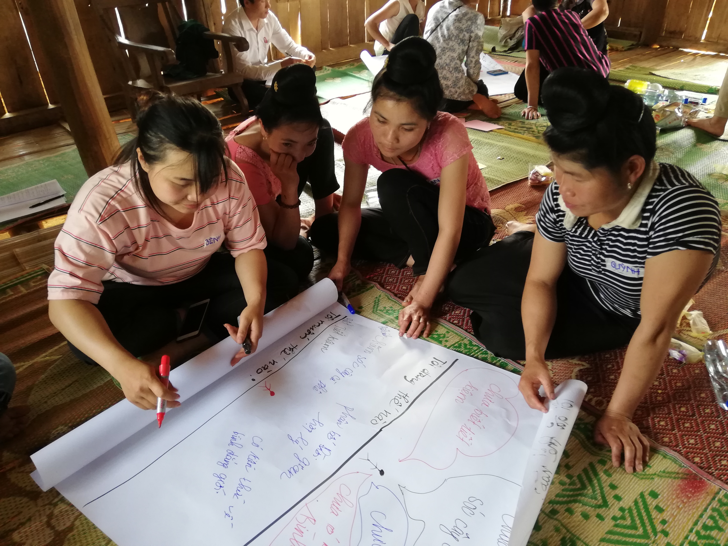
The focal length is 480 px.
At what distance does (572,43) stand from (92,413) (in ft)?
8.93

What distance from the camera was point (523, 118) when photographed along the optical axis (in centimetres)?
277

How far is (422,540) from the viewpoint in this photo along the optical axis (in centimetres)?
73

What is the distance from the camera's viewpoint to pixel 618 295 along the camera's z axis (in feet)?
3.29

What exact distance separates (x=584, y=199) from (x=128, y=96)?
2.90 m

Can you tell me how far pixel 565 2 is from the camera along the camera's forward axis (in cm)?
302

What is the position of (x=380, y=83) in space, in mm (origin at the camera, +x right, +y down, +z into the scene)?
(38, -433, 1096)

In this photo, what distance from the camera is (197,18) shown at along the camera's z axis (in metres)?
3.34

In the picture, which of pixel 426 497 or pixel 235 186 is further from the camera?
pixel 235 186

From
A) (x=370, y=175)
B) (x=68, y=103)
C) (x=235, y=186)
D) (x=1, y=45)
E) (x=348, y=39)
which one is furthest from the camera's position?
(x=348, y=39)

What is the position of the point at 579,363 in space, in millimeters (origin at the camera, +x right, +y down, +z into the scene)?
(510, 214, 1139)

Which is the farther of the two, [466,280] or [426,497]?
[466,280]

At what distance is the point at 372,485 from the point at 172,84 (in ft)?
8.24

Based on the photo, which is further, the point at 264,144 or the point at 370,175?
the point at 370,175

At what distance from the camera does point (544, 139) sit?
0.79 m

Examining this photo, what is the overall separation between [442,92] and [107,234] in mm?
775

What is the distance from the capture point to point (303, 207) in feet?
6.31

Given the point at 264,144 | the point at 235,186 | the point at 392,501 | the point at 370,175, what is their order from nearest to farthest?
the point at 392,501 → the point at 235,186 → the point at 264,144 → the point at 370,175

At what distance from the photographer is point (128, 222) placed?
0.93 meters

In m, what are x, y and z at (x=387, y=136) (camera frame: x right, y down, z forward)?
(0.05, -0.32, 1.12)

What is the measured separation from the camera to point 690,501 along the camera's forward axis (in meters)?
0.84

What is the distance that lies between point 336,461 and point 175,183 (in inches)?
22.2

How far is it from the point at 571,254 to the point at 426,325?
38 centimetres
